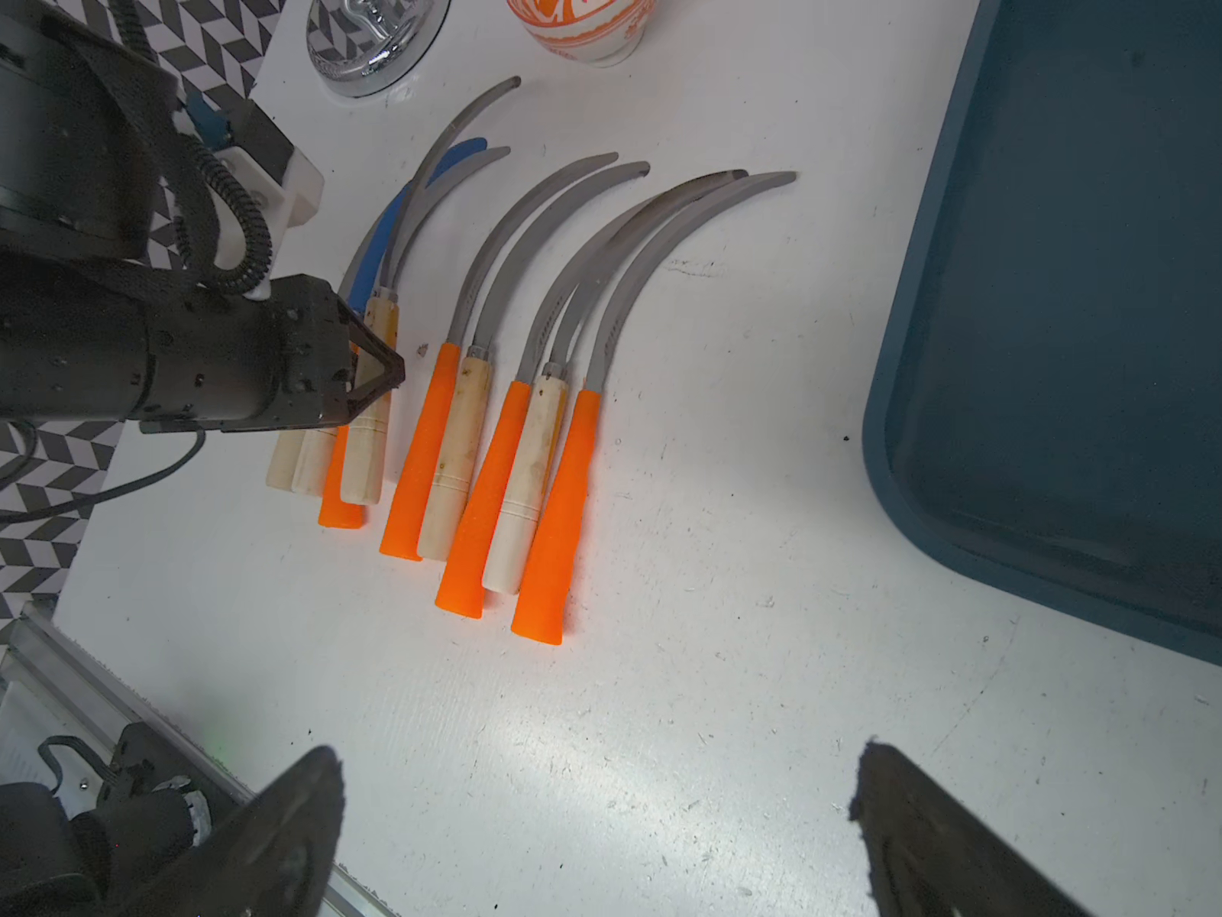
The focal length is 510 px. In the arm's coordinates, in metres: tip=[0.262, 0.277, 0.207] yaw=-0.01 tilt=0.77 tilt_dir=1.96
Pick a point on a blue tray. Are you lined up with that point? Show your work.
Blue tray: pixel (1066, 412)
Spot straight below the gripper: (695, 658)
Error right in the image ≈ 0.170 m
Error up in the image ≈ 0.108 m
Image right, in the arm's axes = (cos(yaw), sin(yaw)) = (cos(-0.01), sin(-0.01)) = (1.000, -0.010)
Image up, in the arm's axes = (-sin(yaw), cos(yaw)) = (0.010, 1.000)
Move = error right × image right + error up × image up = 0.170 × (1.000, -0.010) + 0.108 × (0.010, 1.000) = (0.171, 0.106) m
Target = tip + move = (0.262, 0.277) + (0.171, 0.106) = (0.433, 0.383) m
Length of the move = √(0.171² + 0.106²) = 0.201 m
Lined up (within 0.02 m)? 0.201 ≥ 0.02, so no
